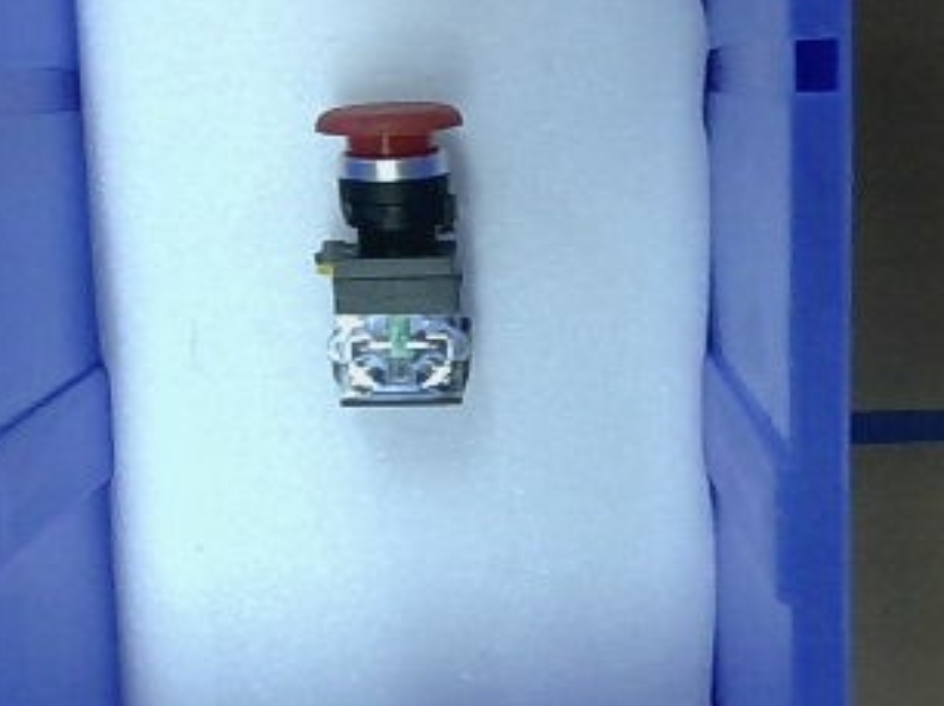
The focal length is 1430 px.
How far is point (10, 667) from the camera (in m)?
0.341
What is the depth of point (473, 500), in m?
0.405
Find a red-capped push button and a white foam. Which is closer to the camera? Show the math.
Red-capped push button: pixel (380, 131), depth ≈ 35.9 cm
White foam: pixel (359, 584), depth ≈ 41.1 cm
Compare the depths: 35.9 < 41.1
Answer: red-capped push button
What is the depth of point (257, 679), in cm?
41.6
